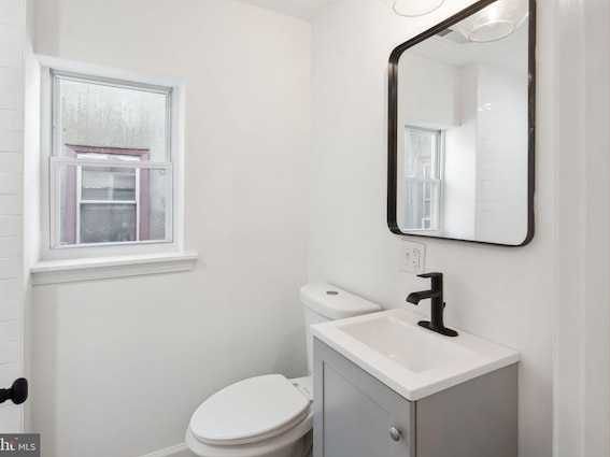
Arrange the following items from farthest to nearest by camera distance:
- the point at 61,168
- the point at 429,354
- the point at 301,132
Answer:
the point at 301,132, the point at 61,168, the point at 429,354

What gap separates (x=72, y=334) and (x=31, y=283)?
0.27 meters

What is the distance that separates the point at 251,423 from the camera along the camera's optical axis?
1.26 metres

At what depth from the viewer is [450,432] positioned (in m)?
0.84

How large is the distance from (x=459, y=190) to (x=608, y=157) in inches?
24.2

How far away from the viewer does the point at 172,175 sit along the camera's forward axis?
5.78ft

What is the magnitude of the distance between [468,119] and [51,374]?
193 centimetres

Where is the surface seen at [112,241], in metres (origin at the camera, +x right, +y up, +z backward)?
(-0.95, -0.06, -1.67)

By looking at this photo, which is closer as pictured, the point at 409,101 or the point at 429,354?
the point at 429,354

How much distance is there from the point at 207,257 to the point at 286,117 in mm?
895

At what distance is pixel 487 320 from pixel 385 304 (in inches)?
18.3

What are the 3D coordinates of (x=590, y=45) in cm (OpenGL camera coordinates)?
(47, 30, -54)

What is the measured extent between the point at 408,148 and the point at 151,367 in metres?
1.55

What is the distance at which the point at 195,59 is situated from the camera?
1655mm

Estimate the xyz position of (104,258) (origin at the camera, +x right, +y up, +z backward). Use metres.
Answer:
(-0.93, -0.14, -1.57)

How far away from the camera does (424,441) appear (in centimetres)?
79

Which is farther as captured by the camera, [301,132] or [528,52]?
[301,132]

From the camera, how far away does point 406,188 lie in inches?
52.8

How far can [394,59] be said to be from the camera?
136 centimetres

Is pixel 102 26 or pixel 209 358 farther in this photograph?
pixel 209 358

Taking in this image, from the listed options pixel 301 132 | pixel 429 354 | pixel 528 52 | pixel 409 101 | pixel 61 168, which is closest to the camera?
pixel 528 52

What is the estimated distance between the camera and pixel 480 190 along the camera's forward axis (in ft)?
3.53

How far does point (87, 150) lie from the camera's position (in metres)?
1.61
